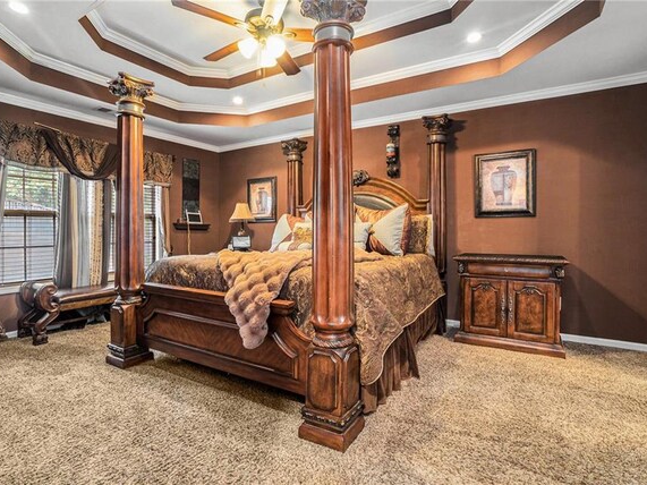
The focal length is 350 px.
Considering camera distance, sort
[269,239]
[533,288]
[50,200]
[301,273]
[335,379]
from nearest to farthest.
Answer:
[335,379] → [301,273] → [533,288] → [50,200] → [269,239]

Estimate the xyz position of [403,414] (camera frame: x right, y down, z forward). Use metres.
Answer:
(0.48, 1.02, 2.06)

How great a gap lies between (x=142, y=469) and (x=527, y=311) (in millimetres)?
3078

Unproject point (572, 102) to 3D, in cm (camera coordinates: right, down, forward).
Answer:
(245, -137, 336)

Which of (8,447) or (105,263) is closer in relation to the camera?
(8,447)

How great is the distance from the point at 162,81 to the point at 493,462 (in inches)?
172

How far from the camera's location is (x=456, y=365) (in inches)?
110

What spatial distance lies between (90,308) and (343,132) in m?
3.91

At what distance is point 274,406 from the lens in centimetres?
219

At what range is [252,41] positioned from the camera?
2486 mm

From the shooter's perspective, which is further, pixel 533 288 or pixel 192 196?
pixel 192 196

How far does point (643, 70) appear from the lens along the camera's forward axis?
2977mm

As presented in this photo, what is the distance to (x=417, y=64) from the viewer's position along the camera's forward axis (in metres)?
3.44

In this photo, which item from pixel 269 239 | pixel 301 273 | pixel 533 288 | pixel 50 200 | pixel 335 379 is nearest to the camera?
pixel 335 379

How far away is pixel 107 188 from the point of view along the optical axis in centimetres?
439

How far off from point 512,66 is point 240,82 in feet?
9.06

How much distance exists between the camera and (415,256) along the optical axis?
3.44 metres

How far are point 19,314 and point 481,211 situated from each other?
5.06 metres

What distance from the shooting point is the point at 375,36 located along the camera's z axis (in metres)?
3.04

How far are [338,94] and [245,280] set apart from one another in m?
1.23

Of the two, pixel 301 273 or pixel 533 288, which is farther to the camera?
pixel 533 288

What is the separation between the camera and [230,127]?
4.83m

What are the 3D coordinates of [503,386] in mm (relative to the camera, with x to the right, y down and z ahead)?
(1254, 1004, 2391)
